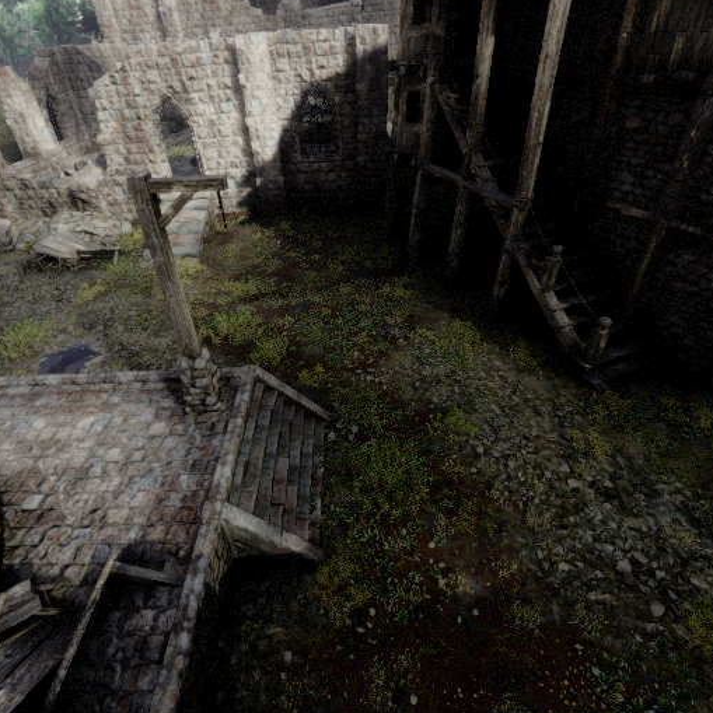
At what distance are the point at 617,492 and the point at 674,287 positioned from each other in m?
5.47

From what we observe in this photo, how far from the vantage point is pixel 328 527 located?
895cm

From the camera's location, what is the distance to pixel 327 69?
1896cm

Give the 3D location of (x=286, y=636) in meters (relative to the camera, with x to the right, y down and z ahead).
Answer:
(-1.17, 4.59, 7.41)

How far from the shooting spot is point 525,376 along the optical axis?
12454 millimetres

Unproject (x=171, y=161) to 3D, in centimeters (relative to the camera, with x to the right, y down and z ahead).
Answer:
(-1116, -1170, 2604)

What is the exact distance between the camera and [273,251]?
20.1m

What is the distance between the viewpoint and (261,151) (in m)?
20.6

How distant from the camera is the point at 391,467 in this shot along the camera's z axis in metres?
9.65

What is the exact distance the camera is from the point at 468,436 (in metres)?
10.8

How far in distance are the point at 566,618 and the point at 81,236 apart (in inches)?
930

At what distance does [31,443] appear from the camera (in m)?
8.82

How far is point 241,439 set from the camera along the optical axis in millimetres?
8833

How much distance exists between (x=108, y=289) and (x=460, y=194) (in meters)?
13.4

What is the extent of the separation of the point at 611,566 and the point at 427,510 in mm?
3256

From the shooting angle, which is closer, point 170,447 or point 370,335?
point 170,447

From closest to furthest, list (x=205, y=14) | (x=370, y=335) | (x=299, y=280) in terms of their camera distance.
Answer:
(x=370, y=335)
(x=299, y=280)
(x=205, y=14)

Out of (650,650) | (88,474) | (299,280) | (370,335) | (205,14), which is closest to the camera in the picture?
(650,650)

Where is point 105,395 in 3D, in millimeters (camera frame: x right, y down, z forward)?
(-5738, 895, 9922)

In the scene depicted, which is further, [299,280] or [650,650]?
[299,280]

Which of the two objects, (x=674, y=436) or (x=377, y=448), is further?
(x=674, y=436)

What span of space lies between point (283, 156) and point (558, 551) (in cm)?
1955

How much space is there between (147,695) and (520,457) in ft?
26.5
